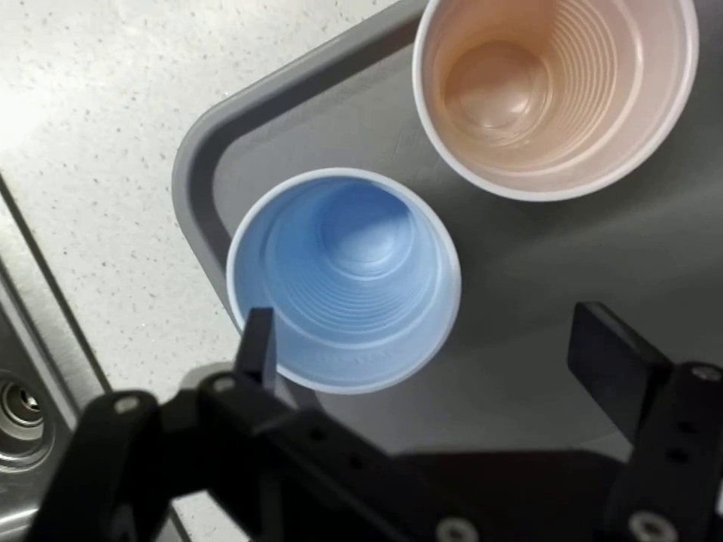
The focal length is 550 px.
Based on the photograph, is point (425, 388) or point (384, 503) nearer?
point (384, 503)

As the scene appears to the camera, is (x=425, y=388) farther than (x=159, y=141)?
Yes

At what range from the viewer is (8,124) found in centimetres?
32.7

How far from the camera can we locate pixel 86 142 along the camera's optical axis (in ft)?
1.073

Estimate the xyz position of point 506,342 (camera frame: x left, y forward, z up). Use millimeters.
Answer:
(-88, 344, -43)

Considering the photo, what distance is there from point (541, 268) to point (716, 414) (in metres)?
0.237

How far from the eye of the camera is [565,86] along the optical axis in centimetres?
28.6

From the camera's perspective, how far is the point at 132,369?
0.365 meters

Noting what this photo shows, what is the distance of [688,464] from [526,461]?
23 millimetres

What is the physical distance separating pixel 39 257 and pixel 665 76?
1.169 feet

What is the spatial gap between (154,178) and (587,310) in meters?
0.267

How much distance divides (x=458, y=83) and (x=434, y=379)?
17.8cm

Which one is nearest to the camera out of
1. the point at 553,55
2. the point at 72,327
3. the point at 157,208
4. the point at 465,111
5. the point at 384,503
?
the point at 384,503

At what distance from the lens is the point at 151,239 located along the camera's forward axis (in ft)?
1.118

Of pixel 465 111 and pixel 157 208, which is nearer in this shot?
pixel 465 111

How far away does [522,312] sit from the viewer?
338 millimetres

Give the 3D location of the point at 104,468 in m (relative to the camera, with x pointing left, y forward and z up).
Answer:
(0.041, 0.086, -0.032)

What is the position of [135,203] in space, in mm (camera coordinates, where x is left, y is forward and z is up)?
(142, 335, 42)

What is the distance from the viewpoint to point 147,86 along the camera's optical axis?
317mm

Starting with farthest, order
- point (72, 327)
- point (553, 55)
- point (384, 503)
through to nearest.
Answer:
point (72, 327), point (553, 55), point (384, 503)

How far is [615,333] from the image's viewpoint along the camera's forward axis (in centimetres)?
14.1

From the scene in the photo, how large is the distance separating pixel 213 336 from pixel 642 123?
266 millimetres

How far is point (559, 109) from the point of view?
0.942 ft
